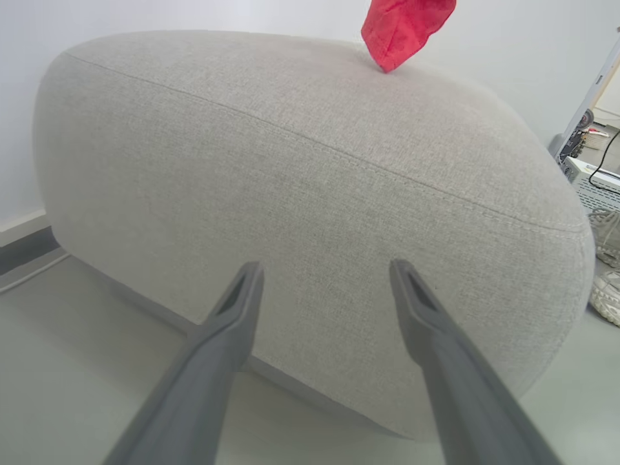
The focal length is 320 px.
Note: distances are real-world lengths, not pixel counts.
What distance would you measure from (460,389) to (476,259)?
161 millimetres

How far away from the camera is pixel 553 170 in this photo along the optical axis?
9.46 inches

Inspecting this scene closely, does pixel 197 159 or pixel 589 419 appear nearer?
pixel 197 159

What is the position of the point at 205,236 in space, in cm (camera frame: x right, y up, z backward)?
(-8.6, -0.3, -27.1)

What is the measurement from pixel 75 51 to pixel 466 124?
0.369 metres

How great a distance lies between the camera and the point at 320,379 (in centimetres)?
28.3

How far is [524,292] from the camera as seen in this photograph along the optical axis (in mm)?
196

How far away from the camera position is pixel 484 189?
0.208m

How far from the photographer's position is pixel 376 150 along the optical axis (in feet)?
0.738

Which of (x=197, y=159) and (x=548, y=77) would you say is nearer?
(x=197, y=159)

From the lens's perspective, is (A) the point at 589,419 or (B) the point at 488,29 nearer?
(A) the point at 589,419

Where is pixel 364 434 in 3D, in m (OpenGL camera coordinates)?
(0.070, -0.259, -0.380)

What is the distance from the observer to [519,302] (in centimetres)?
19.8

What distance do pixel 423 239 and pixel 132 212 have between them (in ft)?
0.843

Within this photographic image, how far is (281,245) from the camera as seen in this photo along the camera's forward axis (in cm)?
24.2

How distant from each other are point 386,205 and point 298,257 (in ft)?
0.253

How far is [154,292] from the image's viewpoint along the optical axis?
33.3cm
